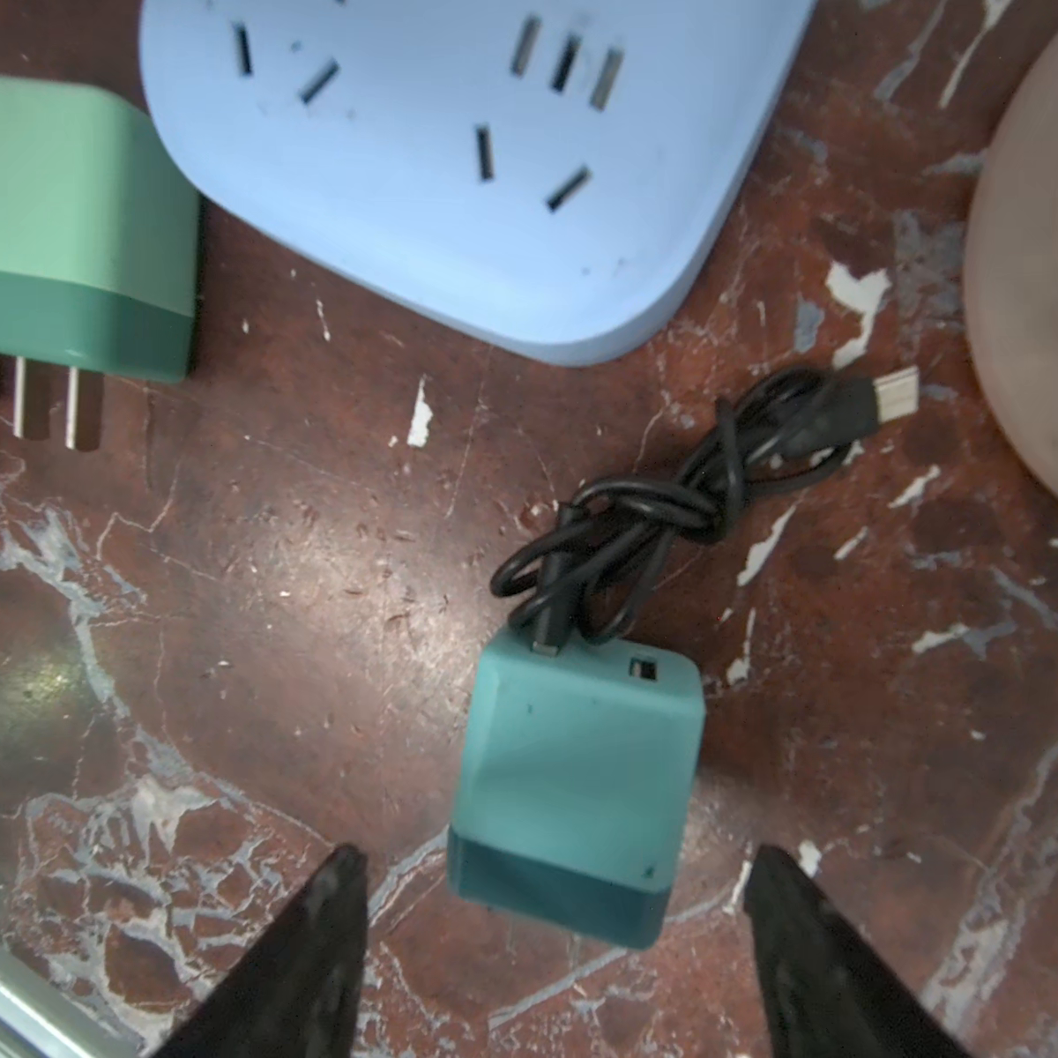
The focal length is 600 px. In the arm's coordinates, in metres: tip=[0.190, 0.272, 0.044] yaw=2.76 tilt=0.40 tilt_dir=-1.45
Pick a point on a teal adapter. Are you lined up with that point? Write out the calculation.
Teal adapter: at (581, 721)
Where the gripper would land: (553, 839)
Gap right in the image ≈ 0.004 m
Gap up in the image ≈ 0.020 m
Image right, in the arm's axes = (cos(yaw), sin(yaw)) = (cos(2.76), sin(2.76)) = (-0.928, 0.372)
Image up, in the arm's axes = (-sin(yaw), cos(yaw)) = (-0.372, -0.928)
Move = gap right × image right + gap up × image up = 0.004 × (-0.928, 0.372) + 0.020 × (-0.372, -0.928) = (-0.011, -0.017) m
Goal = tip + move = (0.190, 0.272) + (-0.011, -0.017) = (0.179, 0.255) m
Distance to move = √((-0.011)² + (-0.017)²) = 0.02025 m
Lined up (within 0.02 m)? 0.02025 ≥ 0.02, so no
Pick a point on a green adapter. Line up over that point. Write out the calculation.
Green adapter: at (57, 200)
Where the gripper would land: (553, 839)
Gap right in the image ≈ -0.089 m
Gap up in the image ≈ 0.103 m
Image right, in the arm's axes = (cos(yaw), sin(yaw)) = (cos(2.76), sin(2.76)) = (-0.928, 0.372)
Image up, in the arm's axes = (-sin(yaw), cos(yaw)) = (-0.372, -0.928)
Move = gap right × image right + gap up × image up = -0.089 × (-0.928, 0.372) + 0.103 × (-0.372, -0.928) = (0.044, -0.129) m
Goal = tip + move = (0.190, 0.272) + (0.044, -0.129) = (0.234, 0.143) m
Distance to move = √(0.044² + (-0.129)²) = 0.136 m
Lined up already (within 0.02 m)? 0.136 ≥ 0.02, so no
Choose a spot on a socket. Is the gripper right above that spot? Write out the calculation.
Socket: at (498, 156)
Where the gripper would land: (553, 839)
Gap right in the image ≈ -0.008 m
Gap up in the image ≈ 0.102 m
Image right, in the arm's axes = (cos(yaw), sin(yaw)) = (cos(2.76), sin(2.76)) = (-0.928, 0.372)
Image up, in the arm's axes = (-sin(yaw), cos(yaw)) = (-0.372, -0.928)
Move = gap right × image right + gap up × image up = -0.008 × (-0.928, 0.372) + 0.102 × (-0.372, -0.928) = (-0.031, -0.098) m
Goal = tip + move = (0.190, 0.272) + (-0.031, -0.098) = (0.159, 0.174) m
Distance to move = √((-0.031)² + (-0.098)²) = 0.103 m
Lined up (within 0.02 m)? 0.103 ≥ 0.02, so no
